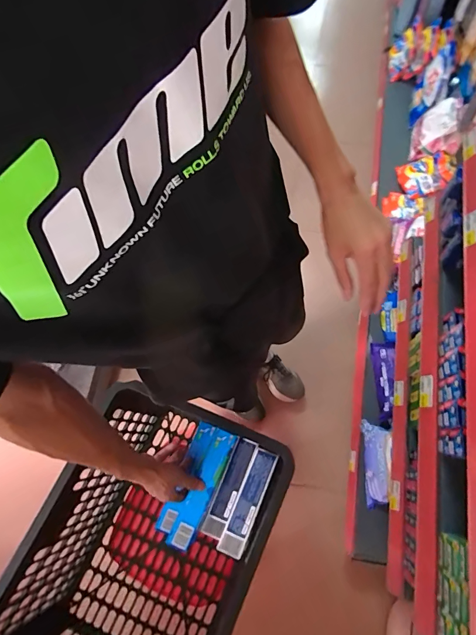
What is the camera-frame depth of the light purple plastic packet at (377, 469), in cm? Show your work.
Opposite edges: (366, 420), (371, 508)
Real size across the line of sight ≈ 26.1 cm
Apparent size = √((371 - 366)² + (508 - 420)²) = 88 px
Focal length ≈ 360 px
Depth = focal length × real size / apparent size = 360 × 26.1 / 88 = 106.8 cm
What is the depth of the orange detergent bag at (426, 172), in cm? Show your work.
Opposite edges: (398, 185), (457, 164)
Real size across the line of sight ≈ 24.5 cm
Apparent size = √((457 - 398)² + (185 - 164)²) = 63 px
Depth = focal length × real size / apparent size = 360 × 24.5 / 63 = 140.0 cm
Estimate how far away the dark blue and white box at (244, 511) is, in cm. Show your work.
Opposite edges: (270, 453), (227, 555)
Real size across the line of sight ≈ 20.9 cm
Apparent size = √((270 - 227)² + (555 - 453)²) = 111 px
Depth = focal length × real size / apparent size = 360 × 20.9 / 111 = 67.8 cm
